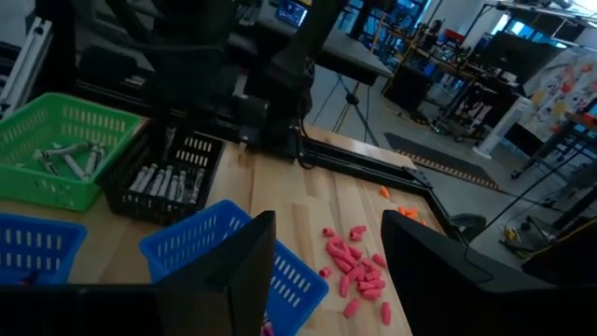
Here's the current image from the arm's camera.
If you cut the photo in half but wanted to keep the grey-white crayon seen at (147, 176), which half would you throw away, right or left?
(1) left
(2) right
=> (2) right
Is a left pan the correct fix for the grey-white crayon being off-centre?
(1) no
(2) yes
=> (2) yes
After spinning the image a half circle, would the green tray seen at (61, 119) lie left or right of centre?
(1) left
(2) right
=> (2) right
